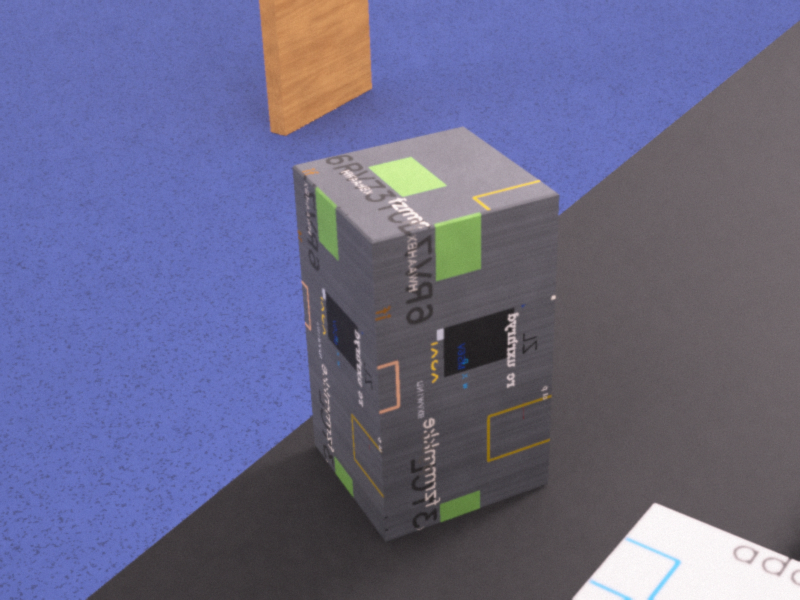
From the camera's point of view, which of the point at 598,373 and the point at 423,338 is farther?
the point at 598,373

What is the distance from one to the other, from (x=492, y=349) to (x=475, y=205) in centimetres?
6.0

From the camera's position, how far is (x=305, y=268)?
500 millimetres

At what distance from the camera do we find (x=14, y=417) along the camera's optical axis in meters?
2.00

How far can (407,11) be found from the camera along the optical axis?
3692 mm

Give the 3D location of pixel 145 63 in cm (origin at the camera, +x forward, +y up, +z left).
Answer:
(338.0, 63.6, 68.5)

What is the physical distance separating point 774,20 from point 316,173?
332.2 cm

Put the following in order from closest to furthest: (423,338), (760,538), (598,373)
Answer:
(423,338) < (760,538) < (598,373)

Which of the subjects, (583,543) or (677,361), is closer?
(583,543)

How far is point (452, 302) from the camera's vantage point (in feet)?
1.49

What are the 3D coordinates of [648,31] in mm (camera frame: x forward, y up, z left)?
(3480, 744, -688)

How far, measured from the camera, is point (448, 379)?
1.548 ft

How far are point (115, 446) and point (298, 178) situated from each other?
1.53 m

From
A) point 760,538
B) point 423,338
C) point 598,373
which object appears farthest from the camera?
point 598,373

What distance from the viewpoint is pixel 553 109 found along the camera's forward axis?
9.918ft

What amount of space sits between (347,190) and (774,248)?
1.059 feet

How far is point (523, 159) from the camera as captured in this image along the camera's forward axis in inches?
109.59

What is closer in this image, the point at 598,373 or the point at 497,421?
the point at 497,421

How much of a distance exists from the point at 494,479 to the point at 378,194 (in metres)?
0.13

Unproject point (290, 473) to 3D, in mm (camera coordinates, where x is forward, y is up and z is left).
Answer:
(536, -74, 47)

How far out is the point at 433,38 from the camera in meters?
3.48

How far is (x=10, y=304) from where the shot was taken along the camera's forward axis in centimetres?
230.8

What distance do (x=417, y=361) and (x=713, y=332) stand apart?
219 mm
